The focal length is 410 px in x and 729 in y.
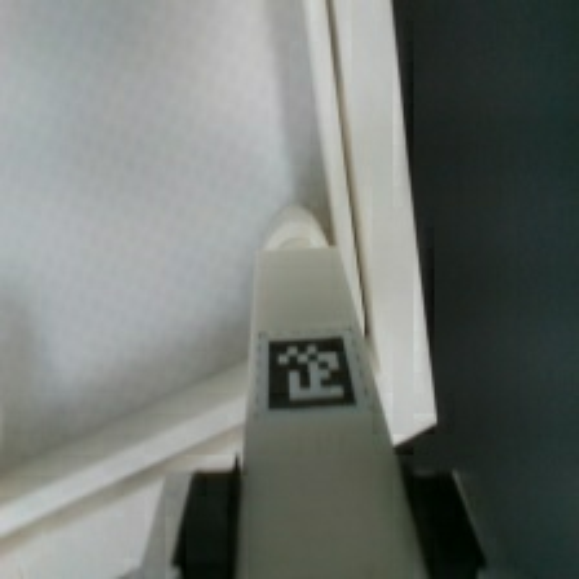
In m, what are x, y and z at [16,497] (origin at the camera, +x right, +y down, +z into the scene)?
(-0.121, 0.052, 0.179)

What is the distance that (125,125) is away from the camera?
0.18 metres

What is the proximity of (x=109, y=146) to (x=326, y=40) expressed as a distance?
10.1 centimetres

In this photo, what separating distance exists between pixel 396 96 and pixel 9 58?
0.543 feet

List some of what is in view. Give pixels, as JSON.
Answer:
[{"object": "white square-section tagged plastic leg", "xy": [311, 324]}]

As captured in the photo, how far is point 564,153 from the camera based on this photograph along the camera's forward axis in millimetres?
194

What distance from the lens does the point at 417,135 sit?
0.19 metres

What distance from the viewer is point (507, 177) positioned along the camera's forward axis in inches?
7.67

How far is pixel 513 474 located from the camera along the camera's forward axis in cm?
21.6

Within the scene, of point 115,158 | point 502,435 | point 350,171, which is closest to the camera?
point 350,171

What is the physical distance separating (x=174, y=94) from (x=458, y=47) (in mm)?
128

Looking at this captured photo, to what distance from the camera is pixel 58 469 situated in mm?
182

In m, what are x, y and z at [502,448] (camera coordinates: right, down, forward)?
(0.109, 0.048, 0.213)

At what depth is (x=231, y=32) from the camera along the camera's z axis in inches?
7.05

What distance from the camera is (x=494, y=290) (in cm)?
20.2

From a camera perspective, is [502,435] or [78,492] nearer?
[78,492]

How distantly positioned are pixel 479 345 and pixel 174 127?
0.16 meters
